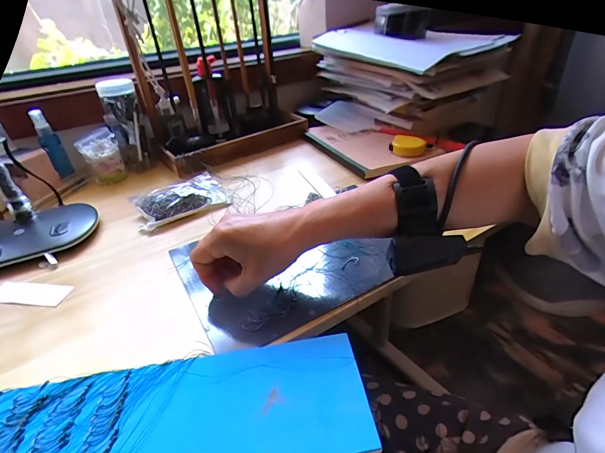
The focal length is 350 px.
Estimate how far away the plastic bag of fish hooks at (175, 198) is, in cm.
53.9
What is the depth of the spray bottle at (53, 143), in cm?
61.7
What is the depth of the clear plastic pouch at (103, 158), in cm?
62.0
